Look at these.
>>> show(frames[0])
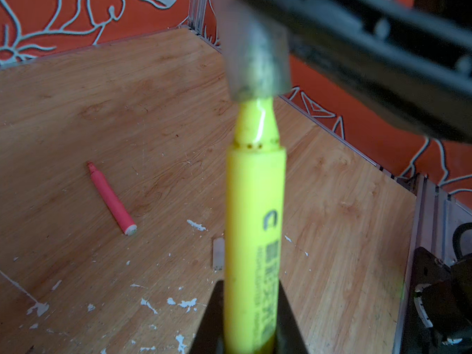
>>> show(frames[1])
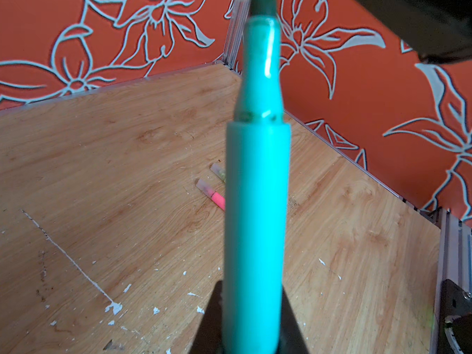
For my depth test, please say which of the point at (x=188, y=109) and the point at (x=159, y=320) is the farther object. the point at (x=188, y=109)
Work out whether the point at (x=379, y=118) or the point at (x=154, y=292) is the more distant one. the point at (x=379, y=118)
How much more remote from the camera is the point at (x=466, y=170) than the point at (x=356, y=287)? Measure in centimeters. ~13.2 cm
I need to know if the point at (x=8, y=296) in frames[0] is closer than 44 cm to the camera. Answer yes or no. yes
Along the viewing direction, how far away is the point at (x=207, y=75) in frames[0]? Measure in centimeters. ~54.5 cm
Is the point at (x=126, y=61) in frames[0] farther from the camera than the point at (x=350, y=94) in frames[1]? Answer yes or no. no
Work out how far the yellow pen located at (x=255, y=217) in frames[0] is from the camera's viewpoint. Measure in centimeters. ~5.4 cm
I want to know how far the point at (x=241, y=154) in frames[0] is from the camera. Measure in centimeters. ~5.0 cm
